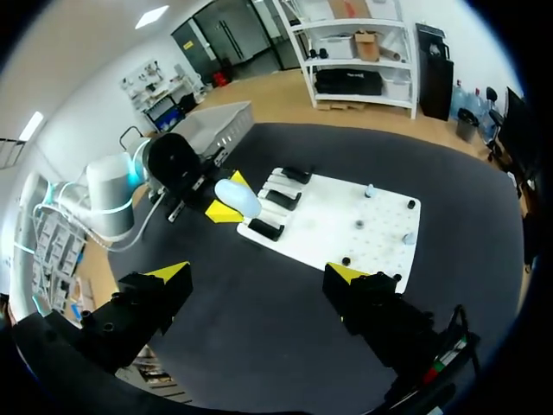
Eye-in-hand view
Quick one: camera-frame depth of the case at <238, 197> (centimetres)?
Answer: 18.7 centimetres
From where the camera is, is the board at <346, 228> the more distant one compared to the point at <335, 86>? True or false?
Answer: False
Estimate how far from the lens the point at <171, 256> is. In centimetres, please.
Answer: 36.0 centimetres
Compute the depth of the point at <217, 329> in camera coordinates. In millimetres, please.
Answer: 238 millimetres
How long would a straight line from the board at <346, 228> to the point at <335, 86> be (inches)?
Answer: 74.9 inches
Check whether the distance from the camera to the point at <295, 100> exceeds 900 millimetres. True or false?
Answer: True
